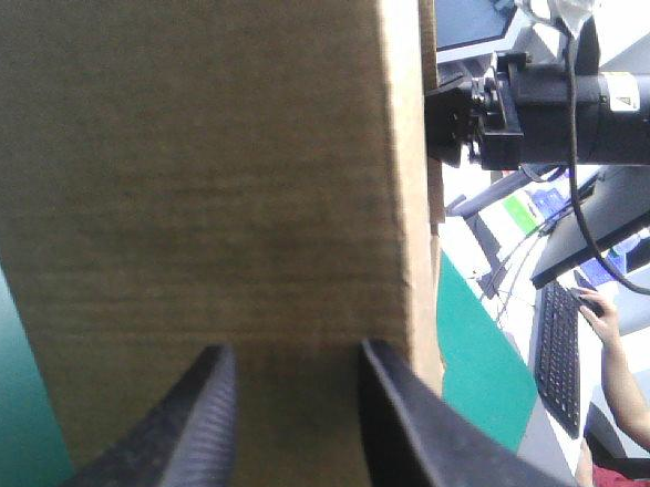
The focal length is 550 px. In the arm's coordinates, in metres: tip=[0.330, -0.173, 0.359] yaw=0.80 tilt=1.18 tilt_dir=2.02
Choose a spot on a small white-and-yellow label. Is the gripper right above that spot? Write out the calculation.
Small white-and-yellow label: at (623, 94)
Going straight down, the gripper lands at: (298, 382)
Offset right in the picture ≈ 0.223 m
Offset up in the picture ≈ 0.234 m
Picture right, in the arm's axes = (cos(yaw), sin(yaw)) = (cos(0.80), sin(0.80)) = (0.697, 0.717)
Picture up, in the arm's axes = (-sin(yaw), cos(yaw)) = (-0.717, 0.697)
Move = offset right × picture right + offset up × picture up = 0.223 × (0.697, 0.717) + 0.234 × (-0.717, 0.697) = (-0.012, 0.323) m
Goal = tip + move = (0.330, -0.173) + (-0.012, 0.323) = (0.318, 0.150) m
Distance to move = √((-0.012)² + 0.323²) = 0.323 m
Lined up (within 0.02 m)? 0.323 ≥ 0.02, so no
